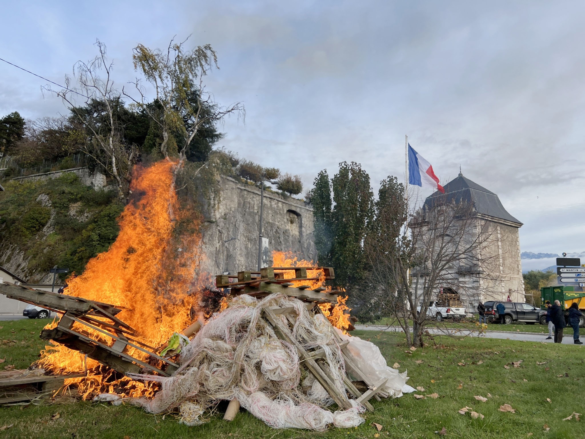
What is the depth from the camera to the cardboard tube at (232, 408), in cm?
470.7
